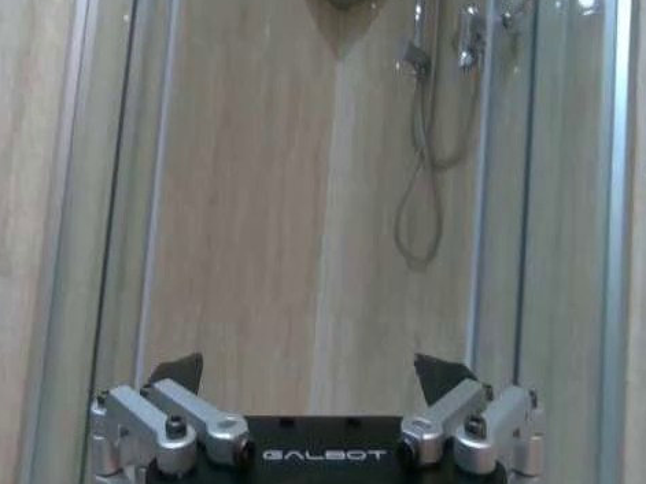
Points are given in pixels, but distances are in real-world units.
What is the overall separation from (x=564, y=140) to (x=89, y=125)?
3.575ft

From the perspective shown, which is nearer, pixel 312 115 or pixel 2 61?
pixel 2 61

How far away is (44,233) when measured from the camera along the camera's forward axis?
97.4 centimetres

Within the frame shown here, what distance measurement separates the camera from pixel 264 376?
140.6cm

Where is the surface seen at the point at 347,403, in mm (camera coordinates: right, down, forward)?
(72, 365, 1375)

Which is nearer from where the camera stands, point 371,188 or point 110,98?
point 110,98

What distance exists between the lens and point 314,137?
152.6cm

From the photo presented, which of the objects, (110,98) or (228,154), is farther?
(228,154)

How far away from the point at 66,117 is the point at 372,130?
88.2cm

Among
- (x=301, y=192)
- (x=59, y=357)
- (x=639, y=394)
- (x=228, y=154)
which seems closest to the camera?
(x=639, y=394)

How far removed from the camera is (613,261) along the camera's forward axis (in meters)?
0.915

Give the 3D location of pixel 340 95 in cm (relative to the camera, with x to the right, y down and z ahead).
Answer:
(6.1, -39.0, 156.4)

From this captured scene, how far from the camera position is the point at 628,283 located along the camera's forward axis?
0.907 m

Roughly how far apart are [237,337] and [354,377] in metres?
0.363

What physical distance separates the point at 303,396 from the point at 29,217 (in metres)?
0.919

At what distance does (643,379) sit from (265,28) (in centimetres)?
116.6

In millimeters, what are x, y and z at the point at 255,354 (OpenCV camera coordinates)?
(-210, 259, 1382)

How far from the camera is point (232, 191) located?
131.9cm

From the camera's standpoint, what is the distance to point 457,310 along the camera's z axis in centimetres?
115.4

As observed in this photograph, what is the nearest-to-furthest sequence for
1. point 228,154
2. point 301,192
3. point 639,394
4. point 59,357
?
point 639,394, point 59,357, point 228,154, point 301,192

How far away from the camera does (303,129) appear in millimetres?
1495

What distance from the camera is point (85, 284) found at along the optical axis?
1014 millimetres

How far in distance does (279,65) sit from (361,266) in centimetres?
55.3
